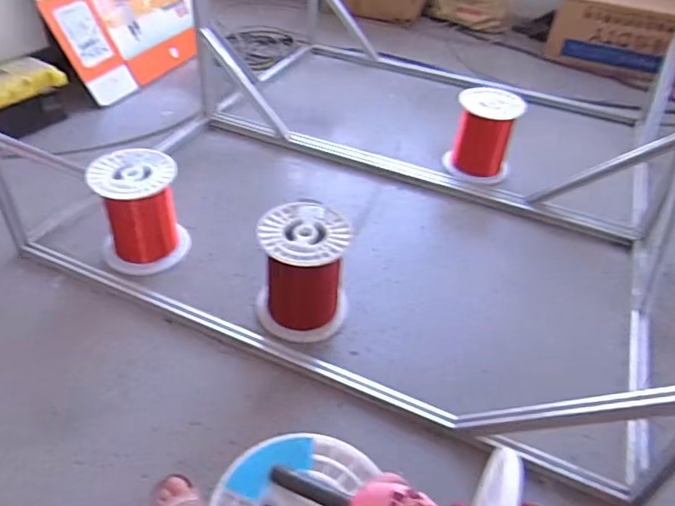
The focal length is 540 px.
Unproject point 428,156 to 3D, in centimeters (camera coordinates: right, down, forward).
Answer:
(29.4, -31.5, 177.5)

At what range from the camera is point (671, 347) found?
1305 mm

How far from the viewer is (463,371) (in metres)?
1.199

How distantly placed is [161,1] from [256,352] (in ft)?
5.529

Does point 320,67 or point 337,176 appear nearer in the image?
point 337,176

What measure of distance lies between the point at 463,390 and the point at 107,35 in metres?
1.682

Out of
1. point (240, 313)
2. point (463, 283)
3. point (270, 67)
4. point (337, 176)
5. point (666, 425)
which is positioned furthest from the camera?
point (270, 67)

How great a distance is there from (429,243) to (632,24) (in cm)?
158.1

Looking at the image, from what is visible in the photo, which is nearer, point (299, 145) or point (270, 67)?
point (299, 145)

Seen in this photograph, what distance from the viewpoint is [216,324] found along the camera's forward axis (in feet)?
3.978

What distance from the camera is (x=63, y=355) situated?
114.0cm

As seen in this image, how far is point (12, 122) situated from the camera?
1632 millimetres

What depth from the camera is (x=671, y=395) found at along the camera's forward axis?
838 mm

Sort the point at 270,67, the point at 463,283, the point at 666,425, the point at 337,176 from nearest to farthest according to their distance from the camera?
the point at 666,425, the point at 463,283, the point at 337,176, the point at 270,67

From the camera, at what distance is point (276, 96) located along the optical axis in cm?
201.9

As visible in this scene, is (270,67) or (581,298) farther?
(270,67)

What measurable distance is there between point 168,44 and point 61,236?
3.892 ft

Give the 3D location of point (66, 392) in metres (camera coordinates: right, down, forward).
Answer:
(-0.542, 0.279, 1.075)

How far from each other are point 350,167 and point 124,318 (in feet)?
2.787

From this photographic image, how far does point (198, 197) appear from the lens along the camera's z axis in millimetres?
1533

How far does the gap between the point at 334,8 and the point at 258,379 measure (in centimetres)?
172.8

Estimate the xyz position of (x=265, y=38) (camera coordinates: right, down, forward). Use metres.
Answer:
(-0.318, -0.940, 2.372)

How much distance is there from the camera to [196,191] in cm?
154.9
